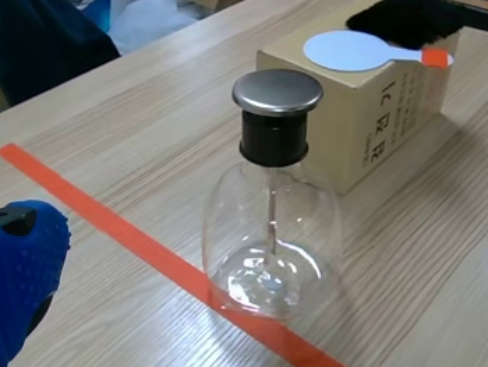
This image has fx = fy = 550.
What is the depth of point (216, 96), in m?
0.59
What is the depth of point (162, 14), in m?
2.38
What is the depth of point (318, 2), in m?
0.77
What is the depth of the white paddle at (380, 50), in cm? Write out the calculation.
True size: about 11.6 cm
Edge pixels: (304, 50), (444, 50)
Apparent size = 444 - 304 = 140 px
Distance = focal length * true size / apparent size = 550 * 11.6 / 140 = 45.6 cm
